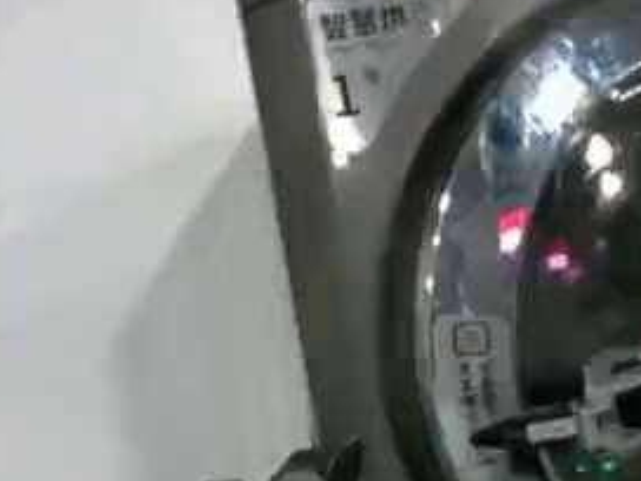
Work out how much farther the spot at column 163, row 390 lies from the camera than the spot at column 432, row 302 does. I'd say 0.734 meters.
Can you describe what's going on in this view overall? This is a blurry close-up of the front of a grey machine, with a large round glossy window that looks like a washing machine door. Bright lights and some red and green glows show in the glass, and there are labels on the panel and window. A plain white surface with a soft shadow fills the left side, and dark gripper tips poke in at the bottom.
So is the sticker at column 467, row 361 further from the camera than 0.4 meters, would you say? yes
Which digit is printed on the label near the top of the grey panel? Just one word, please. One
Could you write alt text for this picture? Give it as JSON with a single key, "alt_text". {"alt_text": "Blurry close-up of a grey machine front with a round, shiny, dark-rimmed window beside a plain white surface."}
